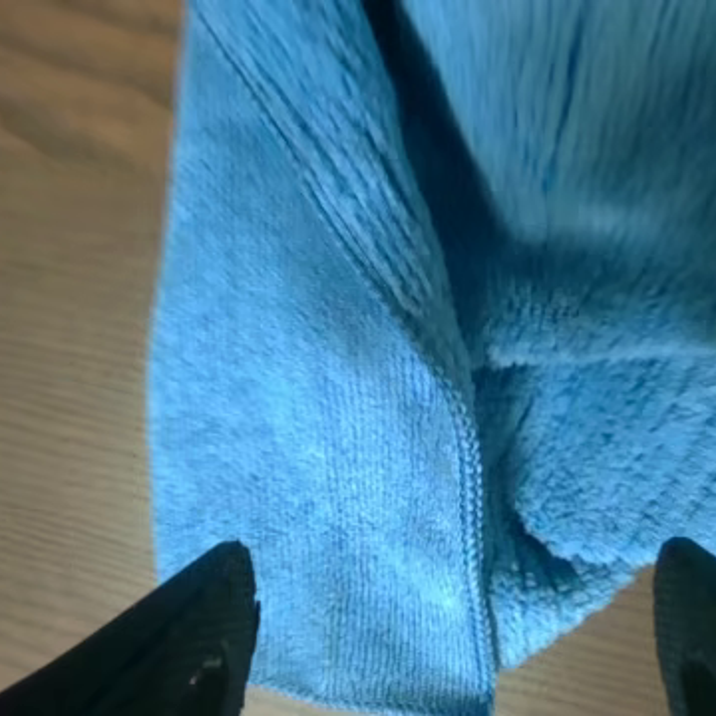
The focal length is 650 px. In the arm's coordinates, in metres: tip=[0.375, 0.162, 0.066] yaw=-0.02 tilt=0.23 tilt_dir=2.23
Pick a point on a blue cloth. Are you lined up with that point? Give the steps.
Blue cloth: at (625, 267)
Spot straight below the gripper: (487, 430)
Gap right in the picture: about 0.030 m
Gap up in the picture: about 0.042 m
Picture right, in the arm's axes = (cos(yaw), sin(yaw)) = (cos(-0.02), sin(-0.02)) = (1.000, -0.020)
Picture up, in the arm's axes = (-sin(yaw), cos(yaw)) = (0.020, 1.000)
Move = gap right * picture right + gap up * picture up = 0.030 * (1.000, -0.020) + 0.042 * (0.020, 1.000) = (0.031, 0.041) m
Goal = tip + move = (0.375, 0.162) + (0.031, 0.041) = (0.406, 0.203) m
Length of the move = sqrt(0.031^2 + 0.041^2) = 0.051 m
Lined up (within 0.02 m)? 0.051 >= 0.02, so no
